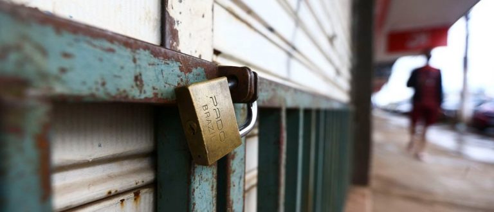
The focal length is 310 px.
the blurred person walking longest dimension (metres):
1.7
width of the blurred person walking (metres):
0.4
